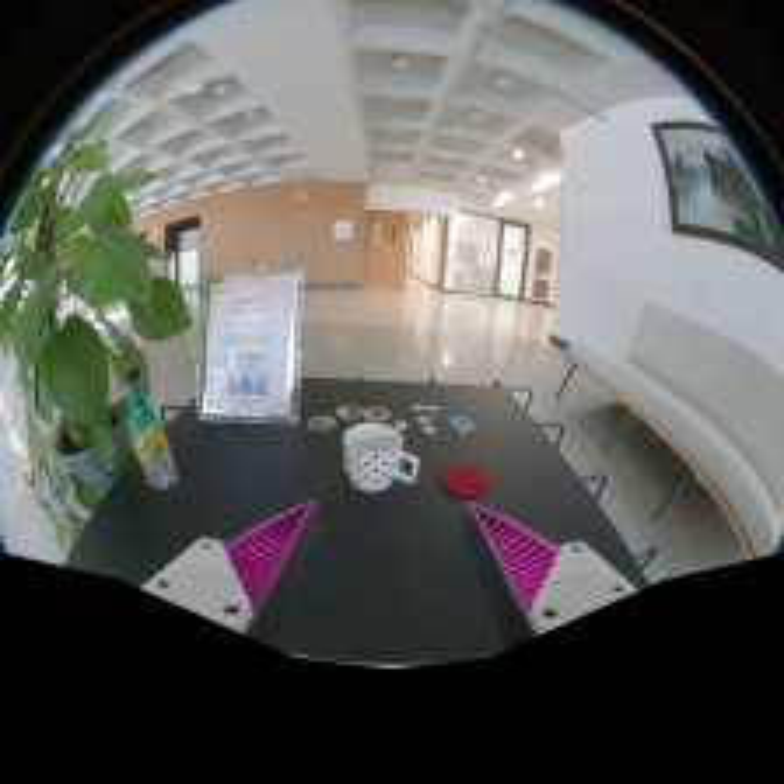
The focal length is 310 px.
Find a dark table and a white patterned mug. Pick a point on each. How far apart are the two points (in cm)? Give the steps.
Dark table: at (351, 561), depth ≈ 34.1 cm
White patterned mug: at (379, 456), depth ≈ 43.2 cm
Difference across the image ≈ 12.5 cm
Depth difference = 43.2 − 34.1 = 9.1 cm
Total distance = √(difference across the image² + depth difference²) = √(12.5² + 9.1²) = 15.5 cm
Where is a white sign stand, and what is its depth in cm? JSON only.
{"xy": [250, 351], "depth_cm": 60.7}
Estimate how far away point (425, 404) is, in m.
0.777
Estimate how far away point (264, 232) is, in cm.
641.4
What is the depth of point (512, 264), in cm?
693.7
